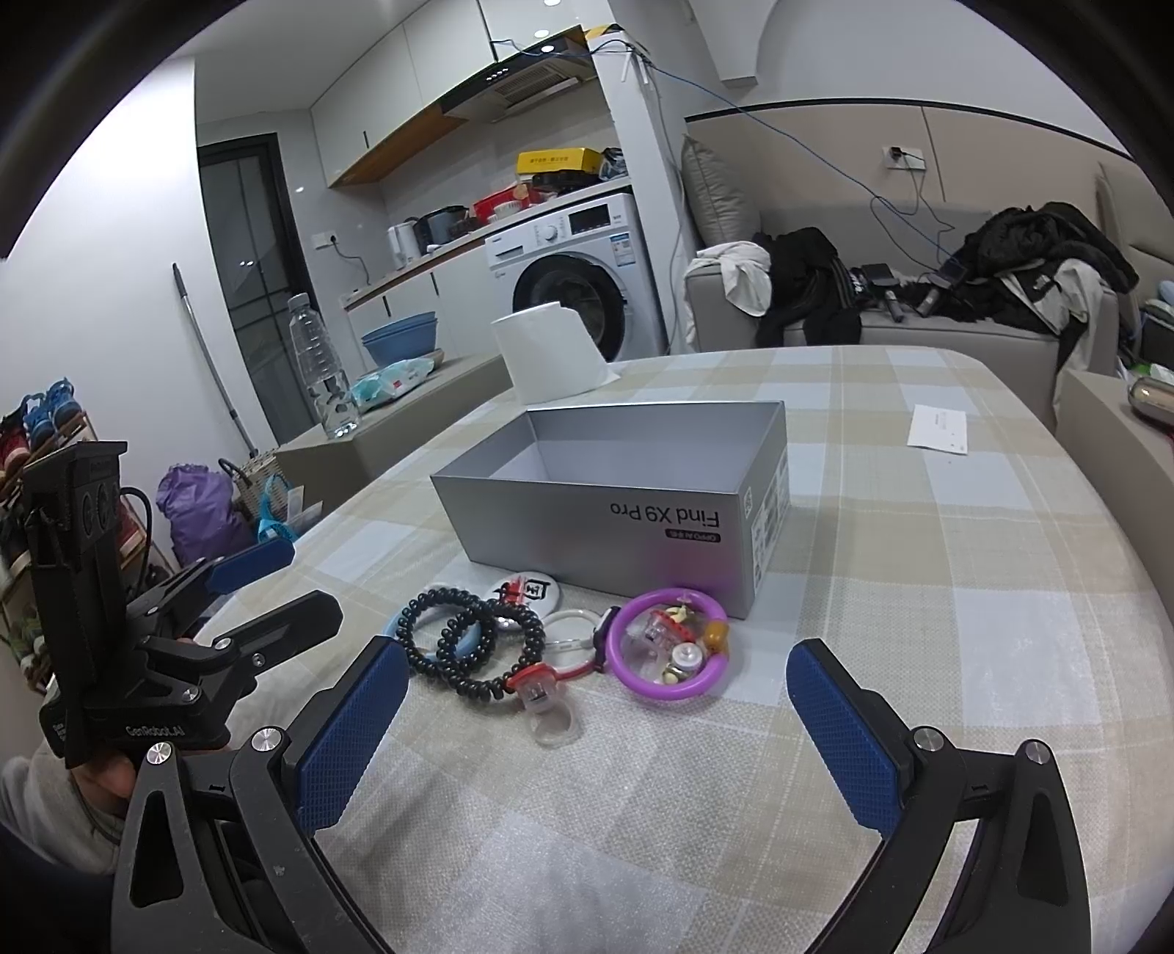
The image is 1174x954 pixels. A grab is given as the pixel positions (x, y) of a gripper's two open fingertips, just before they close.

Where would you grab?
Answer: [[483, 721], [606, 682]]

